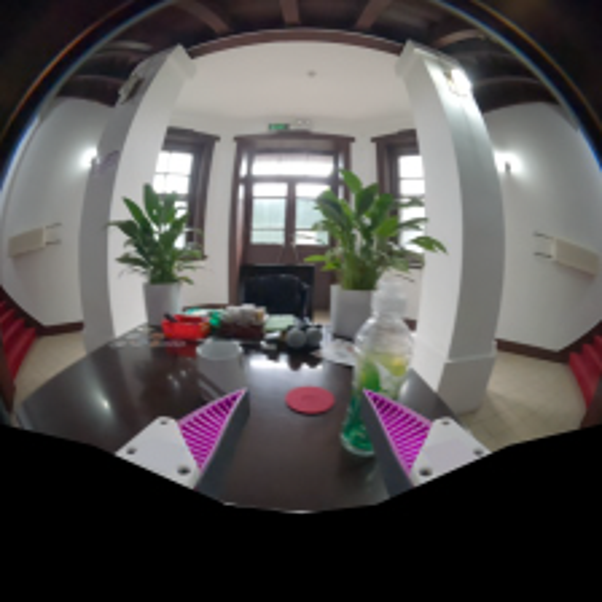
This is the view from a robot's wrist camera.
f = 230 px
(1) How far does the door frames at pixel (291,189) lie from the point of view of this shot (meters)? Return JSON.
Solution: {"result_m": 3.87}
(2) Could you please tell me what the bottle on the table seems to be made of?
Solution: The bottle seems to be made of clear plastic.
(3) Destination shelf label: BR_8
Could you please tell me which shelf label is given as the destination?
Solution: The destination shelf label is BR_8.
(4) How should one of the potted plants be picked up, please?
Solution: Hold it by the pot, keeping it upright.
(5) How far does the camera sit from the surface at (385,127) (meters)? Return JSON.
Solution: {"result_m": 3.05}
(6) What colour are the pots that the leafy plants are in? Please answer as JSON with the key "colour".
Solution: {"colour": "white"}
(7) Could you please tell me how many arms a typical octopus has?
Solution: A typical octopus has eight arms.
